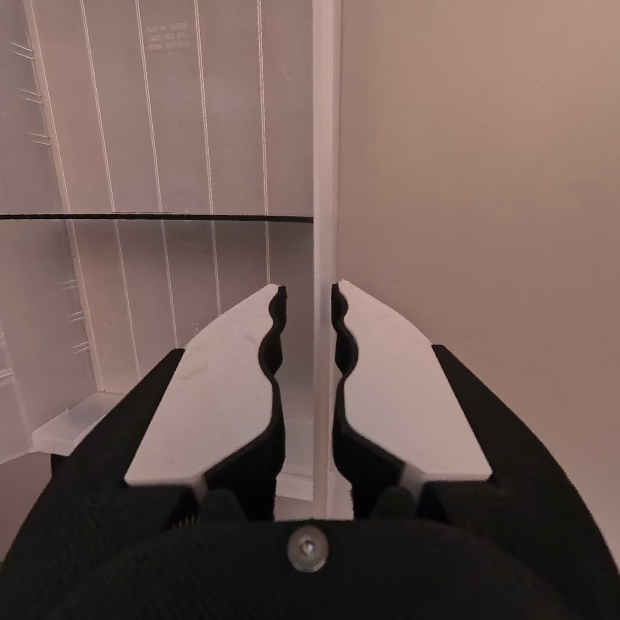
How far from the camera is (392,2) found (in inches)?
6.35

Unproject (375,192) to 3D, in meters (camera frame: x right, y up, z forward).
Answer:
(0.036, 0.063, 0.186)

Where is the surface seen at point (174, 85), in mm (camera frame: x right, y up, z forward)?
(-76, 126, 193)

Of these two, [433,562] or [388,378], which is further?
[388,378]

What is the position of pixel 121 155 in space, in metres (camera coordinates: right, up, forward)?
(-0.115, 0.094, 0.212)

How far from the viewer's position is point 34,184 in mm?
213

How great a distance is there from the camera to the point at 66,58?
0.20 metres

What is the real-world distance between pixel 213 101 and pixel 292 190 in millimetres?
64

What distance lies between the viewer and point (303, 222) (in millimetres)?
197

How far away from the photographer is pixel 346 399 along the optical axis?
0.08 metres

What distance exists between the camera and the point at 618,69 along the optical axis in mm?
149

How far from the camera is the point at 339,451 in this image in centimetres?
7.8

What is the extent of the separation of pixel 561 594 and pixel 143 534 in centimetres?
6.3

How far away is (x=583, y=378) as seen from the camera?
0.19 metres

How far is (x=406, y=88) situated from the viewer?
6.67 inches

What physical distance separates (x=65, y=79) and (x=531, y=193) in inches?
10.65

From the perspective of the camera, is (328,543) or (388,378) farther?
(388,378)

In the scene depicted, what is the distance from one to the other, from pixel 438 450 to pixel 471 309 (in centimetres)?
14.1

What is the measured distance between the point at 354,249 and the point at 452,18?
0.375 feet

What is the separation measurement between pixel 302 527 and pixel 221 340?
0.189ft
